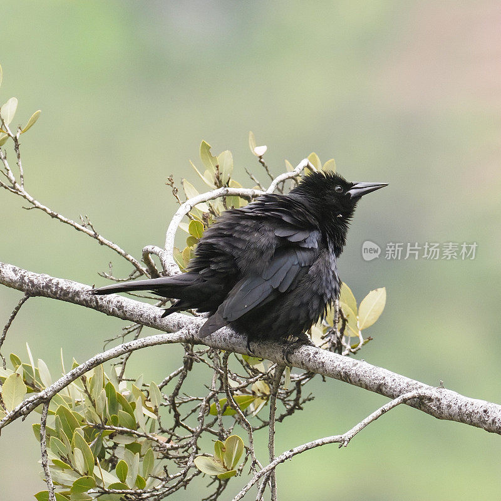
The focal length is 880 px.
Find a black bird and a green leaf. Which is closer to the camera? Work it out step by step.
Black bird: at (266, 262), depth ~ 56.6 cm
Green leaf: at (230, 410), depth ~ 62.4 cm
Depths: 56.6 < 62.4
Closer: black bird
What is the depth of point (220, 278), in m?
0.570
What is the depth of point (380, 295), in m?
0.665
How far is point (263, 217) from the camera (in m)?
0.591
